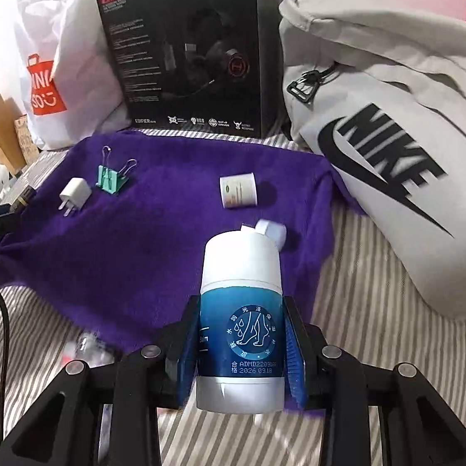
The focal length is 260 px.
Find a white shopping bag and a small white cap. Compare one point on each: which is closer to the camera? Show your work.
White shopping bag: at (70, 88), depth ≈ 25.0 cm
Small white cap: at (237, 257), depth ≈ 10.2 cm
Comparison: 10.2 < 25.0
Closer: small white cap
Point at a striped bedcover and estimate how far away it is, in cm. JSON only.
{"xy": [228, 451], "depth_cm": 12.9}
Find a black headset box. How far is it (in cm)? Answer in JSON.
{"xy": [193, 38], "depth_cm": 21.8}
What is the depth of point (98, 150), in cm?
29.6
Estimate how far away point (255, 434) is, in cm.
13.6
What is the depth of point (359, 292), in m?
0.190
